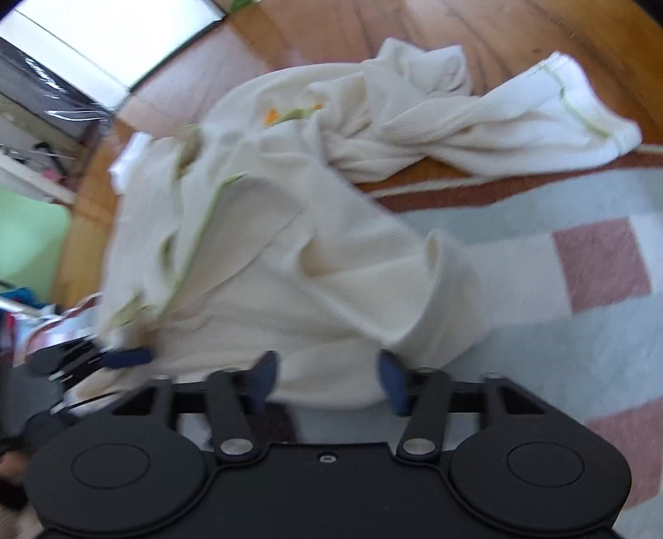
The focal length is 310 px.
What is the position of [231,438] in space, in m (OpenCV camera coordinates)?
(-0.019, 0.032, 0.058)

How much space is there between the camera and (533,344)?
0.453 feet

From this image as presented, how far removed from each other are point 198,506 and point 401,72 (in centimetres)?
26.4

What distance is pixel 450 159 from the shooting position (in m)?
0.19

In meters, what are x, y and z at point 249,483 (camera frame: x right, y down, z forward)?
(-0.013, 0.035, 0.046)

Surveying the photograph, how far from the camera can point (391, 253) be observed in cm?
16.3

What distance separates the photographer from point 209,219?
0.19m

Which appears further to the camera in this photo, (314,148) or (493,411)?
(314,148)

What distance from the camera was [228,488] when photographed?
1.74 inches

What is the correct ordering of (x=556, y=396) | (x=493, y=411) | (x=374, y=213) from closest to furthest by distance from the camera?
(x=493, y=411) < (x=556, y=396) < (x=374, y=213)

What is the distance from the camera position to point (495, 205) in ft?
0.56

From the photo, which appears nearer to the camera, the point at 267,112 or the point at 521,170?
the point at 521,170

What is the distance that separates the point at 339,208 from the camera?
18.0 cm

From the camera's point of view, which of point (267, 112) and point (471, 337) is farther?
point (267, 112)

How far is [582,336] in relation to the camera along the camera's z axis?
0.12 m

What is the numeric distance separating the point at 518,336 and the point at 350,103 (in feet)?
0.68

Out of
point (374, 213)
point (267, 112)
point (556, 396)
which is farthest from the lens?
point (267, 112)

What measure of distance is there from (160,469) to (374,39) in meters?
0.44

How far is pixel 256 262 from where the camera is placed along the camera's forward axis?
18.9cm

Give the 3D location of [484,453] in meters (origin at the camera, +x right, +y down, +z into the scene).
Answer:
(0.032, 0.034, 0.049)

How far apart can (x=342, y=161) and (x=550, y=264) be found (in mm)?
163

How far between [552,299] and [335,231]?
132mm

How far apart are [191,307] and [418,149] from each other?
199mm
